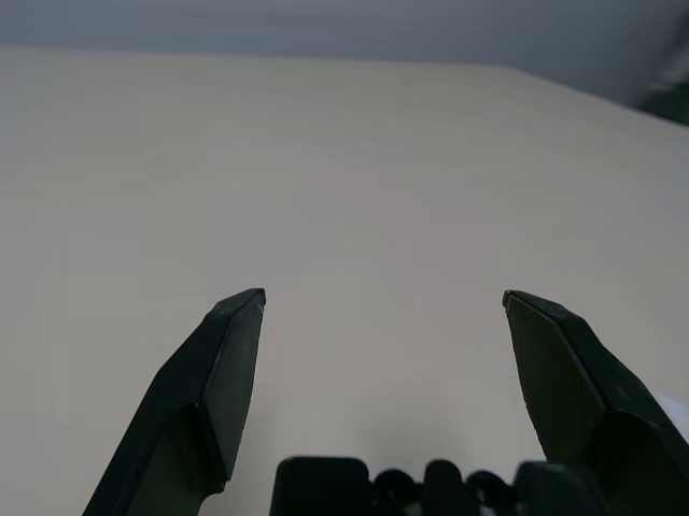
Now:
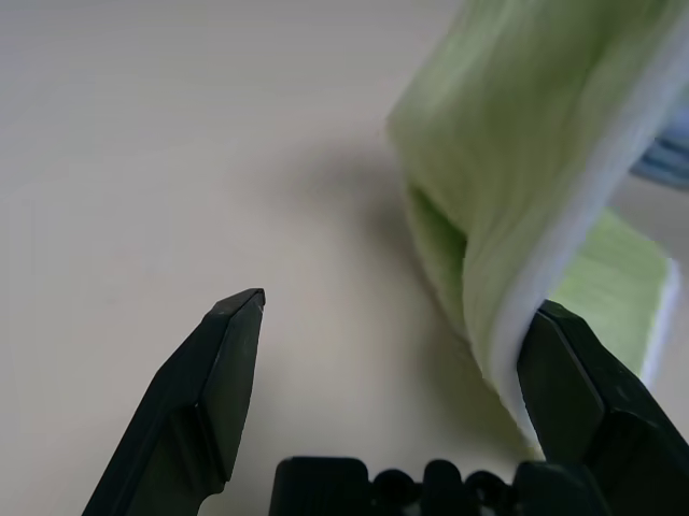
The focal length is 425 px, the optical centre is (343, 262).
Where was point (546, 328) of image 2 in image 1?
on the gripper
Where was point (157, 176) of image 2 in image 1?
[395, 182]
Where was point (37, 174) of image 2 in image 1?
[313, 167]
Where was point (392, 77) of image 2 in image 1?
[549, 151]
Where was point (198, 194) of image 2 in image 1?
[428, 196]
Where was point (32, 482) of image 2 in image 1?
[383, 318]
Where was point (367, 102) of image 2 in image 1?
[534, 163]
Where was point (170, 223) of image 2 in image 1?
[415, 209]
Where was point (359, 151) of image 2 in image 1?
[537, 192]
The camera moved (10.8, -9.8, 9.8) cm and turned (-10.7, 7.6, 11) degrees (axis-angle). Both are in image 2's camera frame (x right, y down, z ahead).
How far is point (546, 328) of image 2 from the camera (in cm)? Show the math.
Same point in image 1: it moves with the camera, so can't triangulate
Estimated depth ≈ 9.6 cm
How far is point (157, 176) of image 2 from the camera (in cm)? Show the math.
Same point in image 1: (395, 182)
Lens distortion: small
Corrected for the turn = (395, 182) rotated by (10.7, -7.6, -11) degrees = (315, 93)
Disparity in x = 315 − 157 = 158 px
Pixels from centre = 315 − 343 = -28 px
Depth = (focal length × move right − pixels from centre × move ahead) / disparity = (425 × 10.8 − (-28) × 9.8) / 158 = (4590 − (-274.4)) / 158 = 4864.4 / 158 = 30.8 cm
